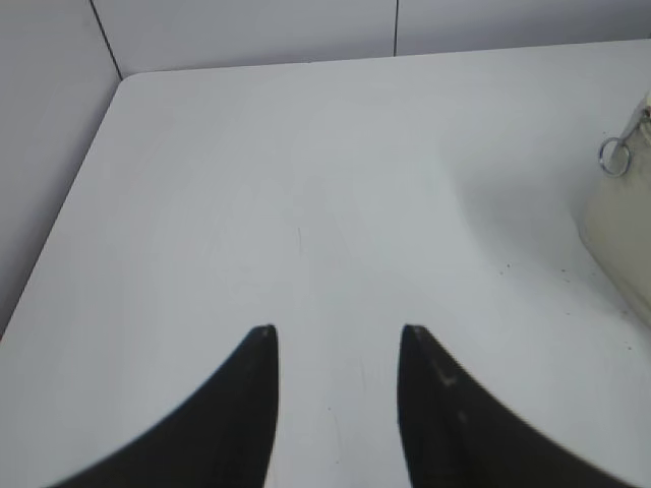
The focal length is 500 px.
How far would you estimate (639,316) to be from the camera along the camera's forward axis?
1.320 feet

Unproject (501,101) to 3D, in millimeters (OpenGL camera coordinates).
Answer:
(214, 154, -611)

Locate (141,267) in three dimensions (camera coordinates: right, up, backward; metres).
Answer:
(-0.170, -0.037, -0.464)

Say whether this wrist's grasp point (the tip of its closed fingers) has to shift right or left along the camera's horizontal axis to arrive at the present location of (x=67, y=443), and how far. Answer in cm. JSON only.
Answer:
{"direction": "left", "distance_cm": 18.5}

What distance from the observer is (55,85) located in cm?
58.2

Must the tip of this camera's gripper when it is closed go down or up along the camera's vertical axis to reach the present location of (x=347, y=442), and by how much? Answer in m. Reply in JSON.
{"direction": "down", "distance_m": 0.113}

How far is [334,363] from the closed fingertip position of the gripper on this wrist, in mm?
277

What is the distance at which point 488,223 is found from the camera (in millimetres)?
477

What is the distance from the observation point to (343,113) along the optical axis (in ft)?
2.019

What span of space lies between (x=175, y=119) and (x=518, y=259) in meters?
0.434

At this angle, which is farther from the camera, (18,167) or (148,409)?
(18,167)

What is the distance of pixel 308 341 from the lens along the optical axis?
1.320 ft

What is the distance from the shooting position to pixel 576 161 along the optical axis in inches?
20.84

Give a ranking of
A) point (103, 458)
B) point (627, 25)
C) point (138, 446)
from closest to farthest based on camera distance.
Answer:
point (138, 446) < point (103, 458) < point (627, 25)

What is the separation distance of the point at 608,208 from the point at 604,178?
1.00 inches

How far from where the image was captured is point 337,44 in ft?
2.424

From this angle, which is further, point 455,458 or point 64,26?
point 64,26

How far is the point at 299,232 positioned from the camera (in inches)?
19.03

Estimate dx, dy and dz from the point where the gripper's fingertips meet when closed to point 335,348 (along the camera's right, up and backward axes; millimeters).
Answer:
(5, -60, -276)

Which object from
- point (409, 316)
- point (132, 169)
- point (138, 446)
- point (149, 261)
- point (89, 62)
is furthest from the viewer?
point (89, 62)

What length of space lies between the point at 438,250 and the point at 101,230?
330 mm

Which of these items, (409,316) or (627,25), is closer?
(409,316)

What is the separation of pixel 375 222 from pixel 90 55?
1.503ft

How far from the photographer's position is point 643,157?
14.27 inches

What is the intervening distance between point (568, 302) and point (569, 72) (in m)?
0.364

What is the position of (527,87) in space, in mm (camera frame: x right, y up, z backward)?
(251, 174, -627)

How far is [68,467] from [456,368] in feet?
1.147
